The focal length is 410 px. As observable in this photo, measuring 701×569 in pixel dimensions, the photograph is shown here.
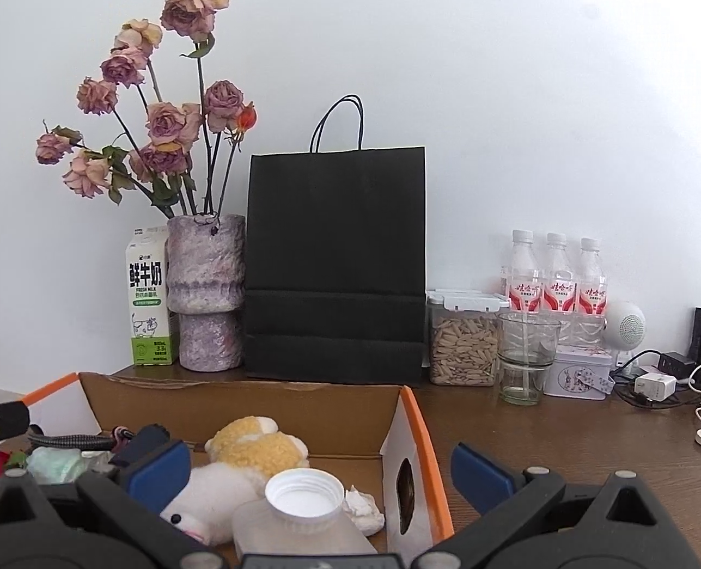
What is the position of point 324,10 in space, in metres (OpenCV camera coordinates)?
(-0.037, -0.512, 0.623)

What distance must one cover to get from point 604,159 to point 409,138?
348mm

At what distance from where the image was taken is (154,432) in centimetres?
24.0

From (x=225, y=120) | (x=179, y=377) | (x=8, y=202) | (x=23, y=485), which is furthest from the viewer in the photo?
(x=8, y=202)

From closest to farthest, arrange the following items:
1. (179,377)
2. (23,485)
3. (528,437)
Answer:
(23,485) → (528,437) → (179,377)

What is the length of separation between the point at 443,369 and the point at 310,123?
0.444 meters

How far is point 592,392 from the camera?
18.88 inches

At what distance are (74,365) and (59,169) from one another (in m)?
0.457

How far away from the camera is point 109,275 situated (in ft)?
2.360

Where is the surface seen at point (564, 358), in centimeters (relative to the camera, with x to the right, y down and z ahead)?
(29.4, 8.9, 49.2)

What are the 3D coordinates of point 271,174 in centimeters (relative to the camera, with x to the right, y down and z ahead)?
(-11.0, -16.1, 56.3)

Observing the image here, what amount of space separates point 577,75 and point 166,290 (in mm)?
811

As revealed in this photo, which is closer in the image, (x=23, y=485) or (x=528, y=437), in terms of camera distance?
(x=23, y=485)

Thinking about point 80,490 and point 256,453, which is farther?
point 256,453

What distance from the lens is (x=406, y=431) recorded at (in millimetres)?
272

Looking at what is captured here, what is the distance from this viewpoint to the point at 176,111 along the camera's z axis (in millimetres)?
460

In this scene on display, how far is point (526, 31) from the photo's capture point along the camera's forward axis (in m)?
0.583

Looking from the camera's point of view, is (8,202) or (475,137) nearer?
(475,137)

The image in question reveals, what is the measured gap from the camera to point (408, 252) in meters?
0.526

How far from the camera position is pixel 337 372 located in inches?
21.74

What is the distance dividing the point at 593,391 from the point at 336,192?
0.453 meters

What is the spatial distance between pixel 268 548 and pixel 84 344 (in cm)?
80.0

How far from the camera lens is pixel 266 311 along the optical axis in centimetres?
56.3
